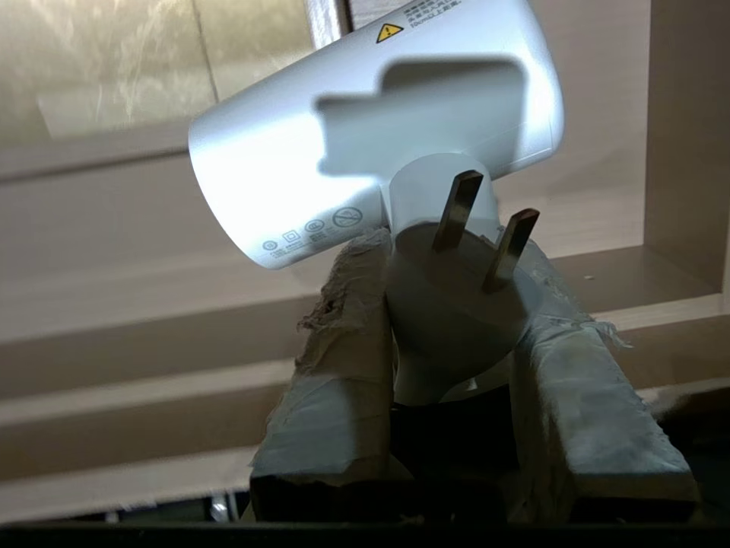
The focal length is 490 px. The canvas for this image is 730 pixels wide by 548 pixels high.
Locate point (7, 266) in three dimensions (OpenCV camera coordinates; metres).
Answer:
(-0.322, -0.006, 0.467)

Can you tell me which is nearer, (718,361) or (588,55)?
(718,361)

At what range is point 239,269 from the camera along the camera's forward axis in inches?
18.82

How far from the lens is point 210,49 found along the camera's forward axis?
653 millimetres

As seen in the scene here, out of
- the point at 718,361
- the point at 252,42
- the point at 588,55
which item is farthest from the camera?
the point at 252,42

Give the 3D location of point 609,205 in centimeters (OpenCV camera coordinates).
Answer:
(22.7, -6.4, 44.1)

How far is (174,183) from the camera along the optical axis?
0.45 meters

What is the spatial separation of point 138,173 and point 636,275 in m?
0.44

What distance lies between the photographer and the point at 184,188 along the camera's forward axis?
44.8 centimetres

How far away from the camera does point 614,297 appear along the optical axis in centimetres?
37.4

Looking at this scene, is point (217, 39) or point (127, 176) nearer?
point (127, 176)

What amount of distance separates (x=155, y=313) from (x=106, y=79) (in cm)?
37.1

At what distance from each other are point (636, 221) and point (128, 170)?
460mm

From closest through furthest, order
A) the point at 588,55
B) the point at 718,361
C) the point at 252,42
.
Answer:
the point at 718,361 → the point at 588,55 → the point at 252,42

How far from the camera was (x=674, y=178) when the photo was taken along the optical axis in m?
0.39

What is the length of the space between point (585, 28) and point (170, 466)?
44.8 cm

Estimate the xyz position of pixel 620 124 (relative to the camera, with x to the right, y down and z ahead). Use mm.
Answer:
(226, -132, 418)

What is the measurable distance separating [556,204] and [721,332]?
7.04 inches

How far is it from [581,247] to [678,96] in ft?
0.50

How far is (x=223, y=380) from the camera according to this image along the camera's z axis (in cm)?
38.4

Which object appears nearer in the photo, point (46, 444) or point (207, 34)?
point (46, 444)

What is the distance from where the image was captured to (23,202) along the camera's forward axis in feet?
1.46

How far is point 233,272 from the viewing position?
0.48 metres
